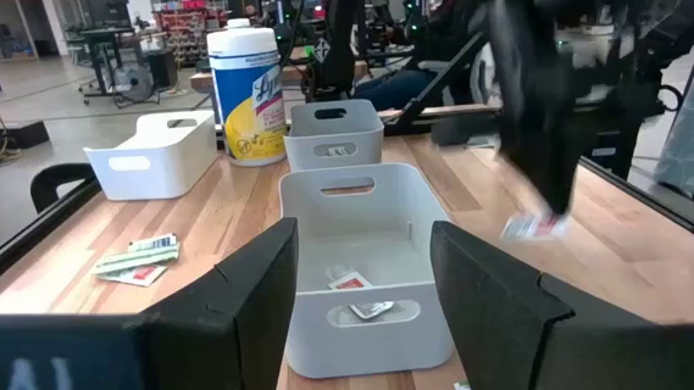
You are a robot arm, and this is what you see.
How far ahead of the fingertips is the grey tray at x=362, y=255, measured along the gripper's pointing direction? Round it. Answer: Along the gripper's pointing direction, the grey tray at x=362, y=255 lies ahead of the fingertips by 27 centimeters.
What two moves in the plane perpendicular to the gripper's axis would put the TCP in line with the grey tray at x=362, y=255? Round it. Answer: To center the grey tray at x=362, y=255 on the tool axis, the gripper moves 2 centimeters right and 17 centimeters down.
